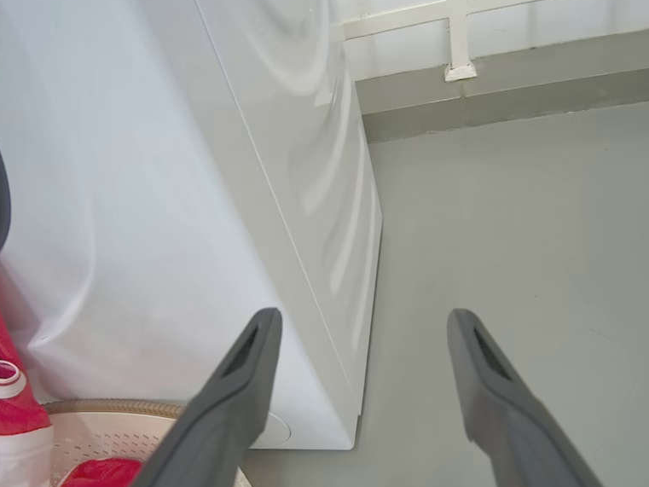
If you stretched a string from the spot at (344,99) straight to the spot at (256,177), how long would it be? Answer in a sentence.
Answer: The spot at (256,177) lies at a distance from the spot at (344,99) of about 33.4 centimetres.
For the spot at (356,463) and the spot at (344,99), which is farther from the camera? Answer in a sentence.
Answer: Of the spot at (356,463) and the spot at (344,99), the one with the larger depth is the spot at (344,99).
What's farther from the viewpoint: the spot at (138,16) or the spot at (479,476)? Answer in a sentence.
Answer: From the camera's viewpoint, the farther of the spot at (138,16) and the spot at (479,476) is the spot at (479,476).
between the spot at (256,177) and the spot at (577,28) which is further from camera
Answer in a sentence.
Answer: Of the two, the spot at (256,177) and the spot at (577,28), the farther is the spot at (577,28).
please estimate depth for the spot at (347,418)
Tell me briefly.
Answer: The depth at the spot at (347,418) is 40.7 centimetres.
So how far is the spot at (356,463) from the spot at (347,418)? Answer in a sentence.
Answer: Between the spot at (356,463) and the spot at (347,418), the distance is 6.6 centimetres.
